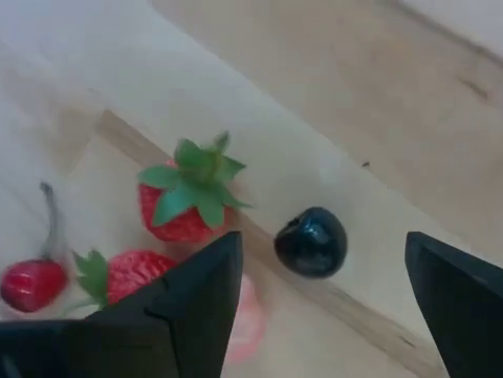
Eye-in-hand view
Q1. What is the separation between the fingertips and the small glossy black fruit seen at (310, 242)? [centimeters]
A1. About 1.1 cm

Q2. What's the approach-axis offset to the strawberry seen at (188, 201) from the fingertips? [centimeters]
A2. About 0.7 cm

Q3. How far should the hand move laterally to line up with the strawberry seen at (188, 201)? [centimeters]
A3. Left 4.8 cm

